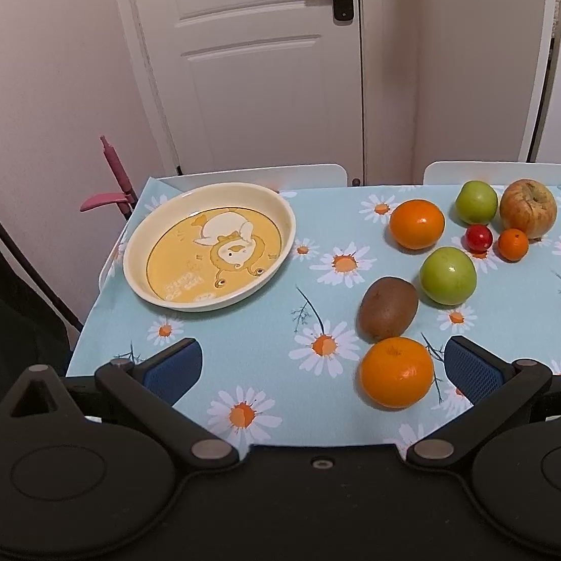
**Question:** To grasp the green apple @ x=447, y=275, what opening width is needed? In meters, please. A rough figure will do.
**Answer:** About 0.06 m.

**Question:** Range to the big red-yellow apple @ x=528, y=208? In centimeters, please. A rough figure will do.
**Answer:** About 37 cm.

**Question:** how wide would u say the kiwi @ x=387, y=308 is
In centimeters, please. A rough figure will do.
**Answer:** About 5 cm.

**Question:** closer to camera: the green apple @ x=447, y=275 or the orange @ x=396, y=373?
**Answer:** The orange.

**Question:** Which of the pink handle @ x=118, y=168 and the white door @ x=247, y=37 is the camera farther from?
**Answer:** The white door.

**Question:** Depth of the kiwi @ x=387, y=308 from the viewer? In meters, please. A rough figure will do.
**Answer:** About 0.32 m.

